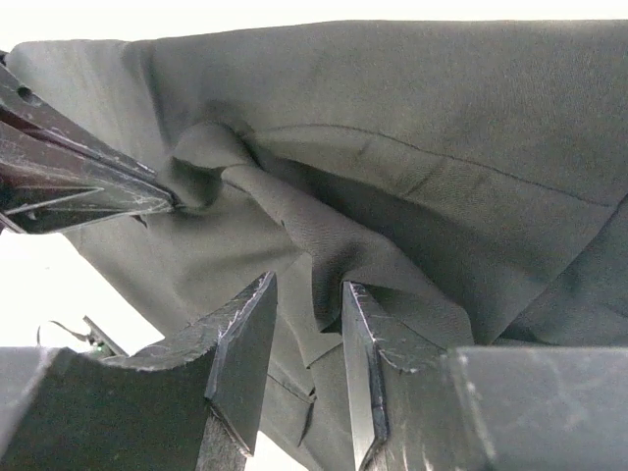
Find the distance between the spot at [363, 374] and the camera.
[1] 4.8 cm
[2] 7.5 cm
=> 2
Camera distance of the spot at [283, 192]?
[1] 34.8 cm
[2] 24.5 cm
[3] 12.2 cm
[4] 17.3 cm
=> 4
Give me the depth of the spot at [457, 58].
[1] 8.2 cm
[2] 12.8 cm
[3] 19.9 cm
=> 2
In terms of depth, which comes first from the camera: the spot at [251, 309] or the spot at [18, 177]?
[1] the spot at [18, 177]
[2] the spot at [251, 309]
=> 2
